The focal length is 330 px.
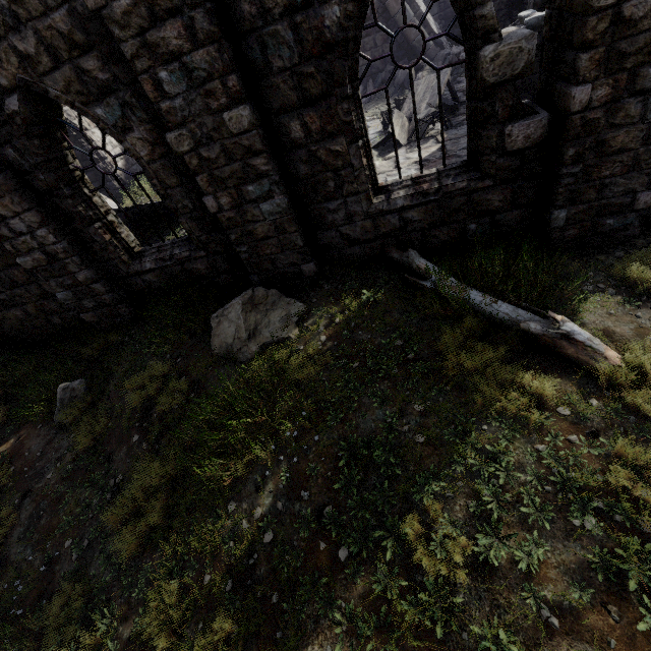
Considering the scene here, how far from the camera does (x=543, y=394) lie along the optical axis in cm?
353

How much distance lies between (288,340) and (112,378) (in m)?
4.10

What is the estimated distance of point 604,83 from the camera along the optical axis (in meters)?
3.98

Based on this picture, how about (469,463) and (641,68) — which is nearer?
(469,463)

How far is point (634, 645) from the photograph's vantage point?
2277mm

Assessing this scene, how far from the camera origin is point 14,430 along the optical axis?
23.2ft

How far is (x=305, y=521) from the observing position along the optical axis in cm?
350

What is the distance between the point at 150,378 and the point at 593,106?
7900 millimetres

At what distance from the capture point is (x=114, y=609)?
4.00m

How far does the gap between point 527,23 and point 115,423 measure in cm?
1189

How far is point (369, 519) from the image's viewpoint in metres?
3.24

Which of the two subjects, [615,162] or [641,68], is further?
[615,162]

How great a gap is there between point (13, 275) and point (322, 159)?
771cm

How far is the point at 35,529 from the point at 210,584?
3986 mm

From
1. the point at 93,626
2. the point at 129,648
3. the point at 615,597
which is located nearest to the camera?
the point at 615,597

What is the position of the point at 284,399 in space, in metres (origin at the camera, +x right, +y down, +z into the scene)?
(-0.55, 0.98, 4.34)

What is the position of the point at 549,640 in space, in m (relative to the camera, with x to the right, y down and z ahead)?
(1.67, 2.34, 2.42)

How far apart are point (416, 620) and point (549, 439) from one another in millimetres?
2066

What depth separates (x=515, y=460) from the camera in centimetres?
327

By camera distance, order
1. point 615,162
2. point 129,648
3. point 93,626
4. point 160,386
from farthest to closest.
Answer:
1. point 160,386
2. point 615,162
3. point 93,626
4. point 129,648

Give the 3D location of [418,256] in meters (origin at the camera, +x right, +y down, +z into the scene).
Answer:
(1.61, -1.18, 5.62)

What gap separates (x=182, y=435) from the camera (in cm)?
452

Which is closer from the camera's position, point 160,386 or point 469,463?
point 469,463
